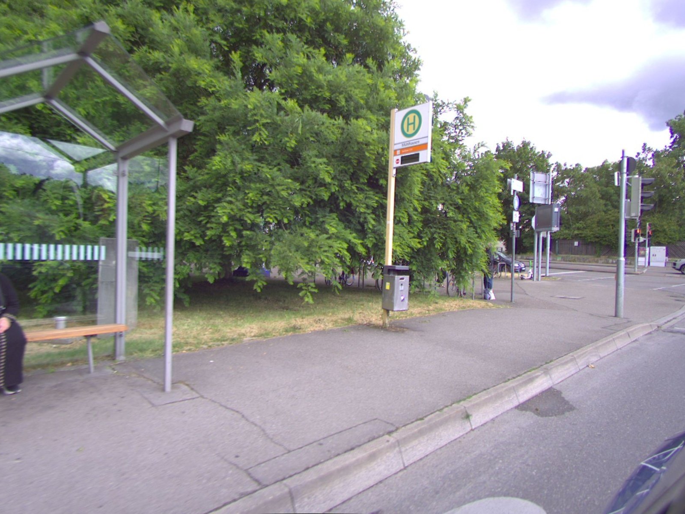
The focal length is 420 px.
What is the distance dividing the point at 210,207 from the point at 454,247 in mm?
5932

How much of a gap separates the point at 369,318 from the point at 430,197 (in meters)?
4.20

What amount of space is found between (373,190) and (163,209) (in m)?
4.24

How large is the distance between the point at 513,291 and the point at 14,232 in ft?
48.6

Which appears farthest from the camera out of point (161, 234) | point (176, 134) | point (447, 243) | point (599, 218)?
point (599, 218)

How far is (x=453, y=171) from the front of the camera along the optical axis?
37.1 feet

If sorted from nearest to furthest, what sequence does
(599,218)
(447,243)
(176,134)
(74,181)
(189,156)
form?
(176,134) < (74,181) < (189,156) < (447,243) < (599,218)

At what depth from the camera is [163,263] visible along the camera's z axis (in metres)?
7.56

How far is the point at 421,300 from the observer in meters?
10.2

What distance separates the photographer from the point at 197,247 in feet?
25.2

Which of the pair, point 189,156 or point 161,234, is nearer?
point 161,234

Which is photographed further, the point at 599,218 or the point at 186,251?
the point at 599,218

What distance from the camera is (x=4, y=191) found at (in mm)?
6507

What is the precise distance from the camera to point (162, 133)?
3.78 meters

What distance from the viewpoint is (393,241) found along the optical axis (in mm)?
8490

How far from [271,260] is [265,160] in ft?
5.98

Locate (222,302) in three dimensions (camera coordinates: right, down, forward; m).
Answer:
(-2.69, 0.98, 9.36)

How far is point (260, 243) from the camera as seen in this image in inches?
285

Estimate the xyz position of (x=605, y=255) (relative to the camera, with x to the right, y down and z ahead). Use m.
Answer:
(26.68, -0.19, 45.36)

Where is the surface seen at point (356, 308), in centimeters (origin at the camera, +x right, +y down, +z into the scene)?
(26, 97, 842)

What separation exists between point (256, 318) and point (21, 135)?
5.30m

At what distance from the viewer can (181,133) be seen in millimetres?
3694

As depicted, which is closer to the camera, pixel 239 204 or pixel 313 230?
pixel 239 204
